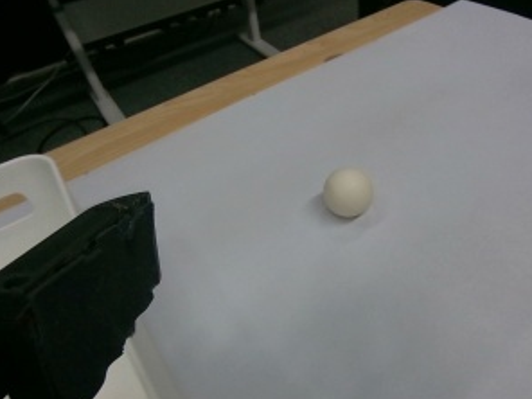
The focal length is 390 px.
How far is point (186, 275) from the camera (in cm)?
29.4
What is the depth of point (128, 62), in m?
1.824
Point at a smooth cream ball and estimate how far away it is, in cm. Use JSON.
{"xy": [347, 189], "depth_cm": 30.1}
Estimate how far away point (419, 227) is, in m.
0.313
